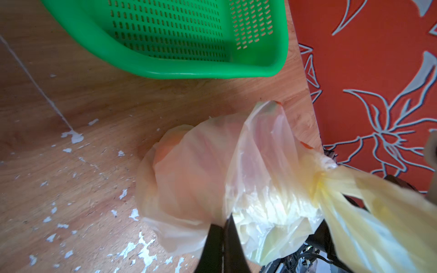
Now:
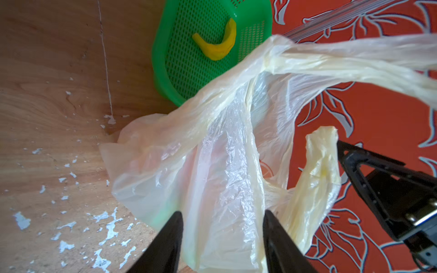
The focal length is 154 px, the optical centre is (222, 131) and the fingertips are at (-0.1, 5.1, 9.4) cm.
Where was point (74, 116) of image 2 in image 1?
[15, 156]
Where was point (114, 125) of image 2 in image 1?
[85, 141]
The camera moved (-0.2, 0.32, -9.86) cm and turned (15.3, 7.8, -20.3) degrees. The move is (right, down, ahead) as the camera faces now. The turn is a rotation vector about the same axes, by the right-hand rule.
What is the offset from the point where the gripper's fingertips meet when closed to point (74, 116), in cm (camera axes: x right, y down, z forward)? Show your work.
In image 1: (15, 156)
Lens distortion: small
Corrected for the turn = (15, 156) rotated by (-15.3, -7.8, 20.3) degrees = (-64, 111)
Disparity in x = -64 - 74 = -138 px
Pixels from centre = -64 - 222 = -286 px
Depth = (focal length · move right - pixels from centre · move ahead) / disparity = (154 · (-0.2) - (-286) · (-9.86)) / (-138) = (-30.8 - 2819.96) / (-138) = -2850.76 / (-138) = 20.7 cm
Right of the camera ≈ -20.0 cm
Down from the camera ≈ -1.8 cm
Offset = (right, down, depth) - fingertips = (-20.0, -1.8, 20.7) - (-0.1, 5.1, 9.4) = (-19.9, -6.9, 11.3) cm
Between the fingers? no
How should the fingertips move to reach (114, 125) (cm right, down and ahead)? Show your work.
In image 1: (85, 141)
Lens distortion: small
Corrected for the turn = (85, 141) rotated by (-15.3, -7.8, 20.3) degrees = (39, 126)
Disparity in x = 39 - 114 = -75 px
Pixels from centre = 39 - 222 = -183 px
Depth = (focal length · move right - pixels from centre · move ahead) / disparity = (154 · (-0.2) - (-183) · (-9.86)) / (-75) = (-30.8 - 1804.38) / (-75) = -1835.18 / (-75) = 24.5 cm
Right of the camera ≈ -17.2 cm
Down from the camera ≈ -0.8 cm
Offset = (right, down, depth) - fingertips = (-17.2, -0.8, 24.5) - (-0.1, 5.1, 9.4) = (-17.1, -5.9, 15.1) cm
Between the fingers? no
